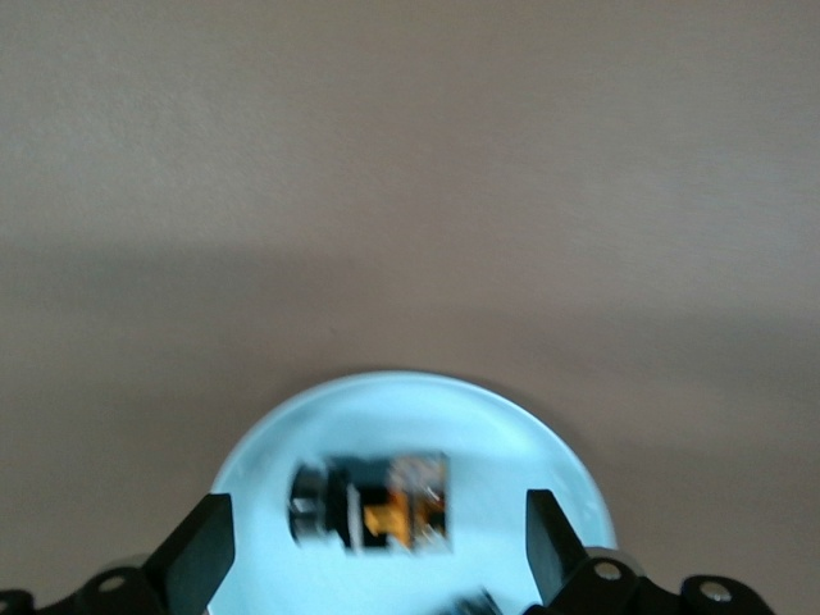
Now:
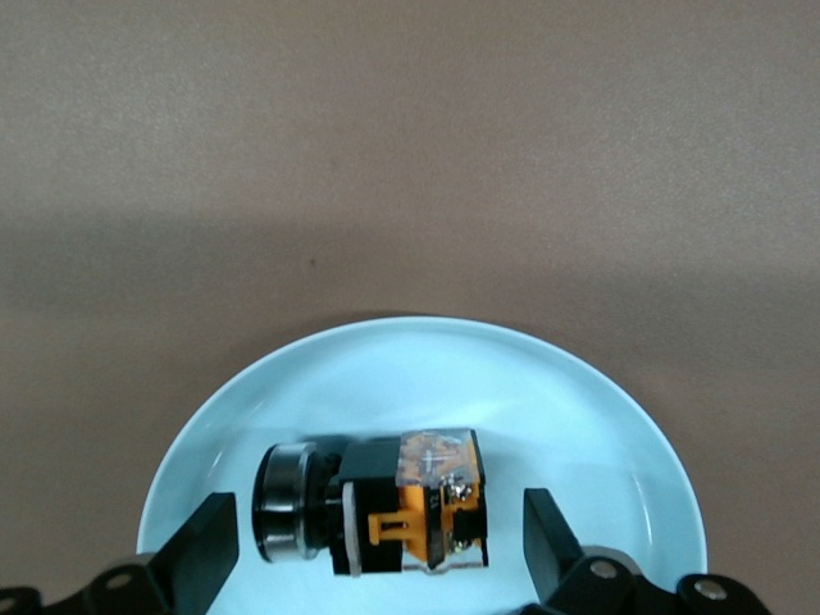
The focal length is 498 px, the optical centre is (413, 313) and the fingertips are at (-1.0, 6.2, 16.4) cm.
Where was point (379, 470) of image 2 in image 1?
[376, 482]
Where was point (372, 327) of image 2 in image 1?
[371, 380]
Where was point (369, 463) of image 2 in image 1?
[369, 476]
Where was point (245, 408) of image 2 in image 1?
[280, 435]
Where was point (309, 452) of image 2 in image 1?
[326, 467]
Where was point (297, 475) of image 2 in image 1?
[317, 483]
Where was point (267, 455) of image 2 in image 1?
[296, 468]
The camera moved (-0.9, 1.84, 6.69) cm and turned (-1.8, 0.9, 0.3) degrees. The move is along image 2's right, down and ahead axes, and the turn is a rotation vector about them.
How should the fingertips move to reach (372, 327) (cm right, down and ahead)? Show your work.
In image 1: (371, 380)
Lens distortion: small
Without the rotation = (371, 380) rotated by (1.8, -0.9, -0.3) degrees = (364, 364)
Disparity in y = 364 - 327 = 37 px
Pixels from centre = 364 - 313 = 51 px
Depth = (focal length * move down - pixels from centre * move ahead) / disparity = (498 * 1.84 - 51 * 6.69) / 37 = (916.32 - 341.19) / 37 = 575.13 / 37 = 15.5 cm
Right of the camera = (x - centre x) * depth / focal length = (372 - 413) * 15.5 / 498 = -1.3 cm
Down from the camera = (y - centre y) * depth / focal length = (327 - 313) * 15.5 / 498 = 0.4 cm
From the fingertips = (right, down, depth) - fingertips = (-1.3, 0.4, 15.5) - (-1.0, 6.2, 16.4) = (-0.3, -5.8, -0.9) cm
Would closing now pinch that exact spot? no
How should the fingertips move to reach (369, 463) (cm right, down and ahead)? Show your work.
In image 1: (369, 476)
Lens distortion: small
Without the rotation = (369, 476) rotated by (1.8, -0.9, -0.3) degrees = (362, 459)
Disparity in x = 362 - 369 = -7 px, too small to triangulate
Estimated depth ~ 14.8 cm
Right of the camera = (x - centre x) * depth / focal length = (369 - 413) * 14.8 / 498 = -1.3 cm
Down from the camera = (y - centre y) * depth / focal length = (463 - 313) * 14.8 / 498 = 4.5 cm
From the fingertips = (right, down, depth) - fingertips = (-1.3, 4.5, 14.8) - (-1.0, 6.2, 16.4) = (-0.3, -1.7, -1.6) cm
Would closing now pinch that exact spot? no
